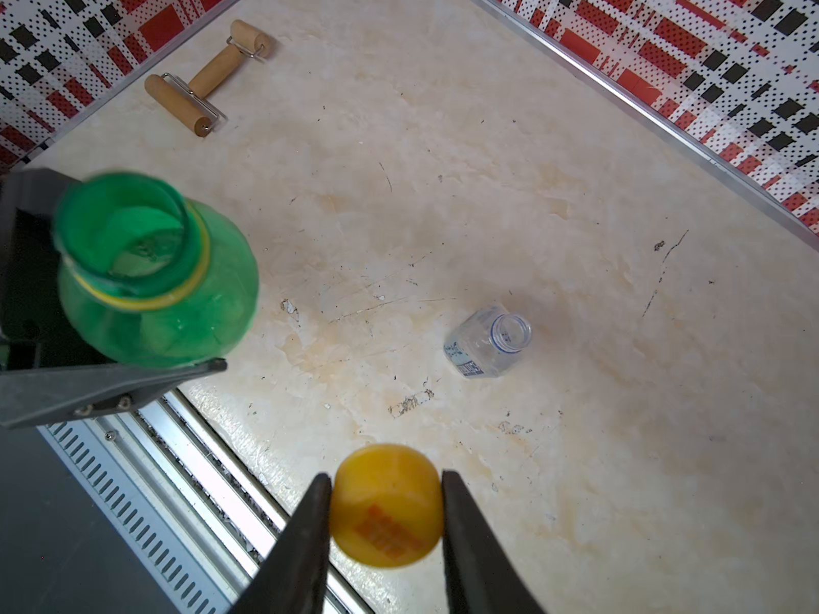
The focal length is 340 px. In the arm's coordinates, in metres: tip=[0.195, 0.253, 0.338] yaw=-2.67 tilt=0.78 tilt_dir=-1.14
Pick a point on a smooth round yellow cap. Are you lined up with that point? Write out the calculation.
Smooth round yellow cap: pixel (386, 500)
Spot straight below the gripper: (390, 498)
Gap right in the image ≈ -0.001 m
Gap up in the image ≈ 0.002 m
Image right, in the arm's axes = (cos(yaw), sin(yaw)) = (cos(-2.67), sin(-2.67)) = (-0.891, -0.454)
Image up, in the arm's axes = (-sin(yaw), cos(yaw)) = (0.454, -0.891)
Move = gap right × image right + gap up × image up = -0.001 × (-0.891, -0.454) + 0.002 × (0.454, -0.891) = (0.002, -0.001) m
Goal = tip + move = (0.195, 0.253) + (0.002, -0.001) = (0.197, 0.252) m
Length of the move = √(0.002² + (-0.001)²) = 0.002 m
Lined up (within 0.02 m)? 0.002 < 0.02, so yes
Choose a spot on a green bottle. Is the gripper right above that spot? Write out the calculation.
Green bottle: pixel (157, 278)
Spot straight below the gripper: (390, 498)
Gap right in the image ≈ -0.072 m
Gap up in the image ≈ 0.057 m
Image right, in the arm's axes = (cos(yaw), sin(yaw)) = (cos(-2.67), sin(-2.67)) = (-0.891, -0.454)
Image up, in the arm's axes = (-sin(yaw), cos(yaw)) = (0.454, -0.891)
Move = gap right × image right + gap up × image up = -0.072 × (-0.891, -0.454) + 0.057 × (0.454, -0.891) = (0.090, -0.018) m
Goal = tip + move = (0.195, 0.253) + (0.090, -0.018) = (0.285, 0.235) m
Length of the move = √(0.090² + (-0.018)²) = 0.092 m
Lined up (within 0.02 m)? 0.092 ≥ 0.02, so no
